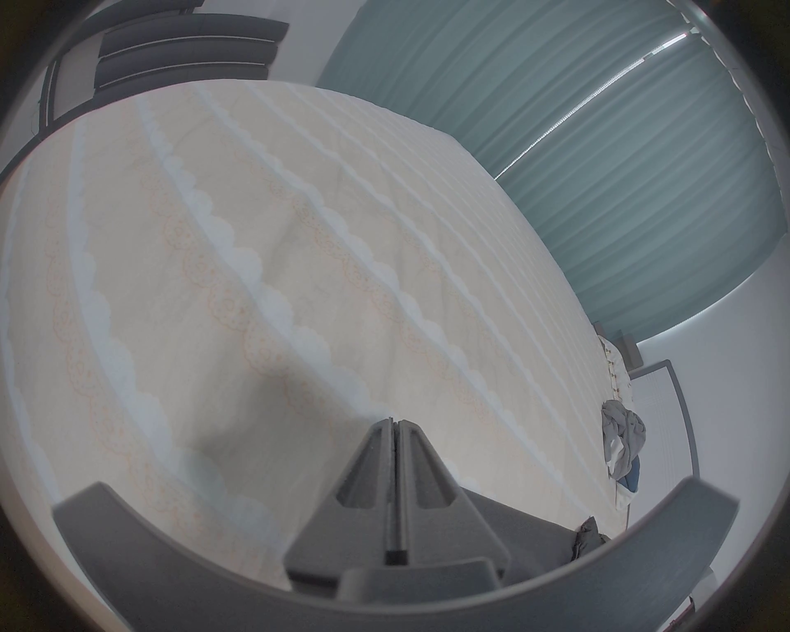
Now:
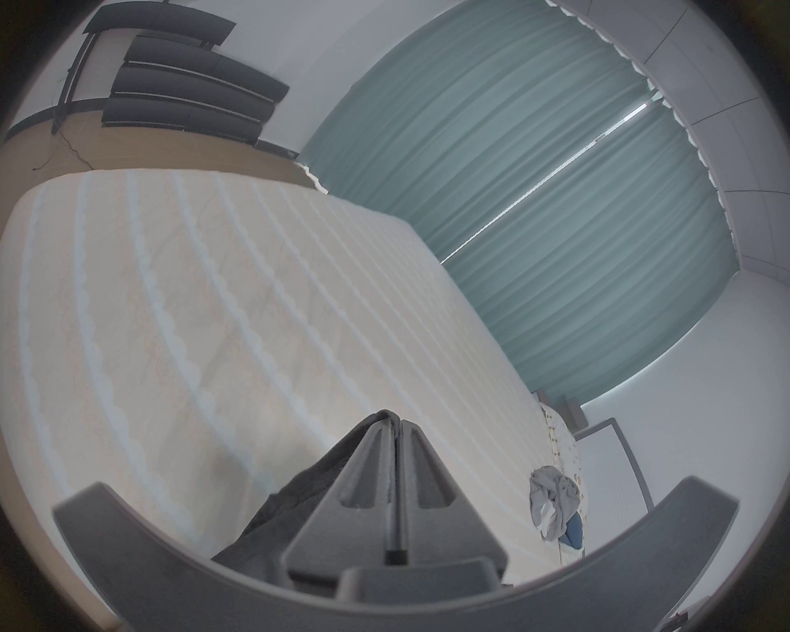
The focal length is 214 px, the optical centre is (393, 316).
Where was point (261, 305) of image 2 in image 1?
[333, 184]
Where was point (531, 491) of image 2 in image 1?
[604, 424]
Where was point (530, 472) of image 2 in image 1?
[600, 405]
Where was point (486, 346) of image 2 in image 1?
[552, 269]
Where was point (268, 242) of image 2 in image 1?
[322, 130]
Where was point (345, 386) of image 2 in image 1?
[455, 286]
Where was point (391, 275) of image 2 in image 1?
[458, 180]
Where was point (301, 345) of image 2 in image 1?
[396, 233]
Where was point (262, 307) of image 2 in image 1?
[335, 186]
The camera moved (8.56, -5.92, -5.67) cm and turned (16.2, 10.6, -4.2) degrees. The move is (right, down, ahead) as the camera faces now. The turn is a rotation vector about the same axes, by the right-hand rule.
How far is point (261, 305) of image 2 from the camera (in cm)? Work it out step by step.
Match in image 1: (333, 184)
Lens distortion: too large to triangulate
Depth: about 24.1 cm
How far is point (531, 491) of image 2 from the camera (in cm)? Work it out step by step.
Match in image 1: (604, 424)
Lens distortion: too large to triangulate
Depth: about 47.1 cm
